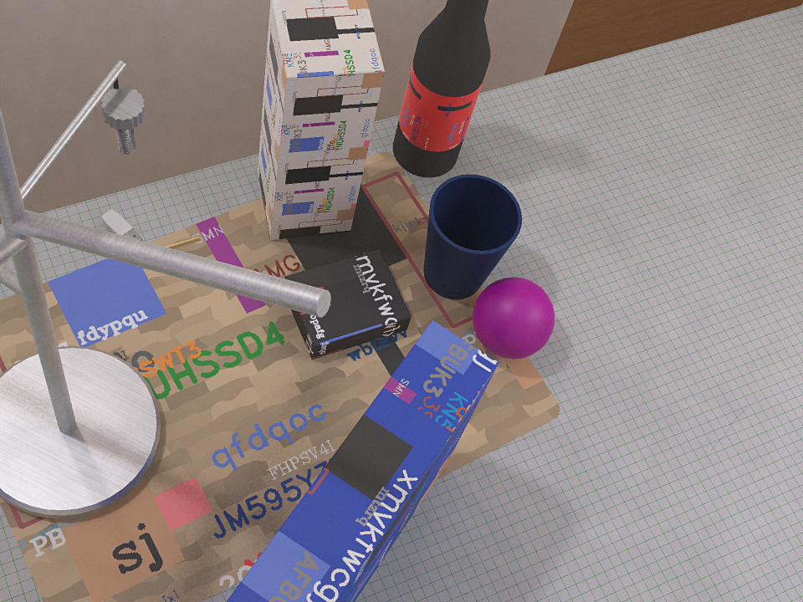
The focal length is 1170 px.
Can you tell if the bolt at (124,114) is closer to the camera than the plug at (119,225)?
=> Yes.
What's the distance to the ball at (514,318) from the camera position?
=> 915 millimeters.
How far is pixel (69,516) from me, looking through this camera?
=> 843 millimeters.
